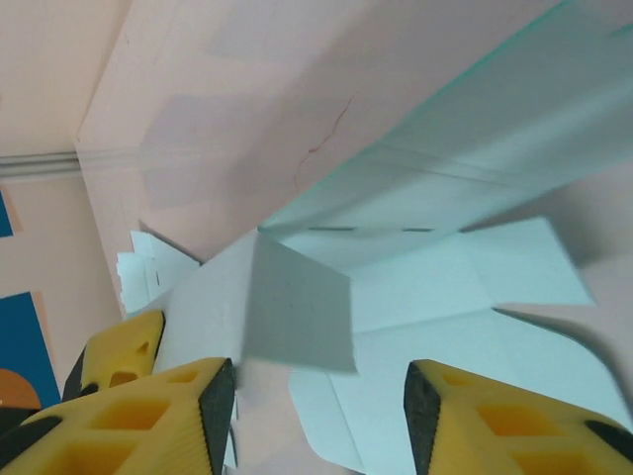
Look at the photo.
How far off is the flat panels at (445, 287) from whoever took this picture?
7.7 in
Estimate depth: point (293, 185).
10.6 in
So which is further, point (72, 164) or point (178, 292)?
Point (72, 164)
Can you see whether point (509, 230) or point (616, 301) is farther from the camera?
Point (509, 230)
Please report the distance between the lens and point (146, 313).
7.0 in
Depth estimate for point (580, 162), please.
5.0 in
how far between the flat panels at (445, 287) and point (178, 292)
5.0 in
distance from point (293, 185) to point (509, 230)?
5.8 in
